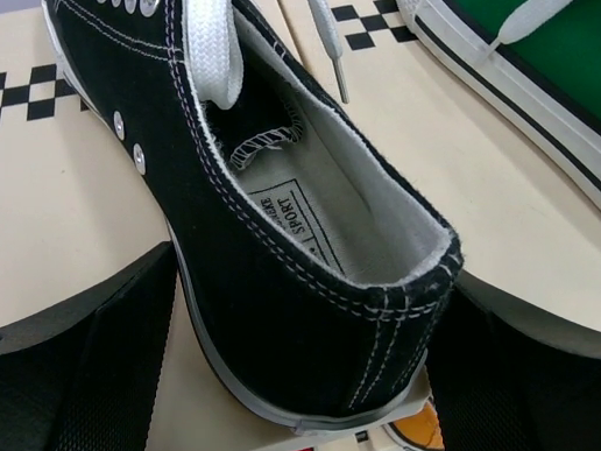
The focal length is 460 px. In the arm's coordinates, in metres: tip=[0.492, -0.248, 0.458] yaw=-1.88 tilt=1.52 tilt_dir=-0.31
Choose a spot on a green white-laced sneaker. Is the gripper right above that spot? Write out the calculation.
Green white-laced sneaker: at (548, 9)
Where the gripper would land: (295, 269)
Error right in the picture ≈ 0.091 m
Error up in the picture ≈ 0.072 m
Picture right, in the arm's axes = (cos(yaw), sin(yaw)) = (cos(-1.88), sin(-1.88)) = (-0.304, -0.953)
Picture up, in the arm's axes = (-sin(yaw), cos(yaw)) = (0.953, -0.304)
Move = error right * picture right + error up * picture up = 0.091 * (-0.304, -0.953) + 0.072 * (0.953, -0.304) = (0.041, -0.109) m
Target = tip + move = (0.492, -0.248) + (0.041, -0.109) = (0.533, -0.357) m
Distance to move = sqrt(0.041^2 + (-0.109)^2) = 0.116 m
Lined up (within 0.02 m)? 0.116 >= 0.02, so no
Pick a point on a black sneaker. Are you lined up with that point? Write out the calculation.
Black sneaker: at (247, 208)
Where the gripper would land: (295, 269)
Error right in the picture ≈ -0.005 m
Error up in the picture ≈ -0.025 m (as if seen from straight overhead; perspective puts the point's pixel above the landing spot)
Picture right, in the arm's axes = (cos(yaw), sin(yaw)) = (cos(-1.88), sin(-1.88)) = (-0.304, -0.953)
Picture up, in the arm's axes = (-sin(yaw), cos(yaw)) = (0.953, -0.304)
Move = error right * picture right + error up * picture up = -0.005 * (-0.304, -0.953) + (-0.025) * (0.953, -0.304) = (-0.022, 0.012) m
Target = tip + move = (0.492, -0.248) + (-0.022, 0.012) = (0.470, -0.236) m
Distance to move = sqrt((-0.022)^2 + 0.012^2) = 0.025 m
Lined up (within 0.02 m)? 0.025 >= 0.02, so no
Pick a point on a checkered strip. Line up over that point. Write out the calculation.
Checkered strip: at (44, 90)
Where the gripper would land: (295, 269)
Error right in the picture ≈ -0.120 m
Error up in the picture ≈ 0.099 m
Picture right, in the arm's axes = (cos(yaw), sin(yaw)) = (cos(-1.88), sin(-1.88)) = (-0.304, -0.953)
Picture up, in the arm's axes = (-sin(yaw), cos(yaw)) = (0.953, -0.304)
Move = error right * picture right + error up * picture up = -0.120 * (-0.304, -0.953) + 0.099 * (0.953, -0.304) = (0.131, 0.084) m
Target = tip + move = (0.492, -0.248) + (0.131, 0.084) = (0.623, -0.164) m
Distance to move = sqrt(0.131^2 + 0.084^2) = 0.156 m
Lined up to begin with (within 0.02 m)? 0.156 >= 0.02, so no
